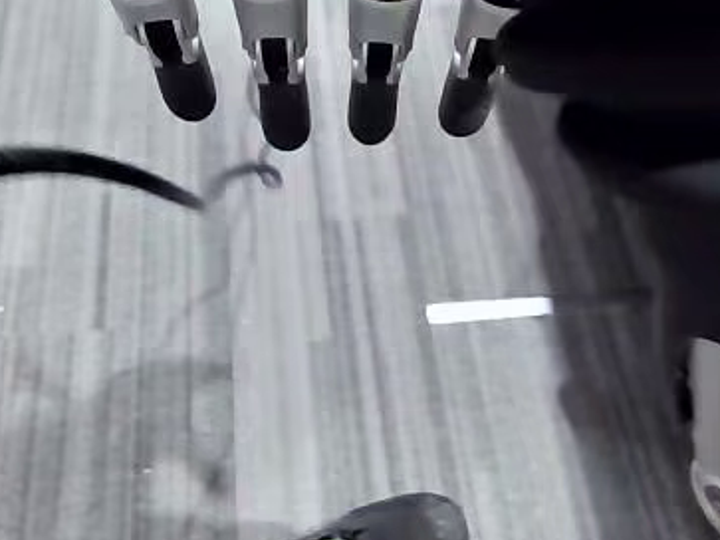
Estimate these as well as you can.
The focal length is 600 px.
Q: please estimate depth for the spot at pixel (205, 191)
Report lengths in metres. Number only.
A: 0.633
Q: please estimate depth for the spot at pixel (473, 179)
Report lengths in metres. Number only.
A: 0.645
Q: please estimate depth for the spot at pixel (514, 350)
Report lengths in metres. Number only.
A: 0.587
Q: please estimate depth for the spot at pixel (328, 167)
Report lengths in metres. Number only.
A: 0.647
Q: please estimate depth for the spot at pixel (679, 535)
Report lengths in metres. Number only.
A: 0.537
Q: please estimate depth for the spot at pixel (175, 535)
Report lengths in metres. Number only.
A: 0.537
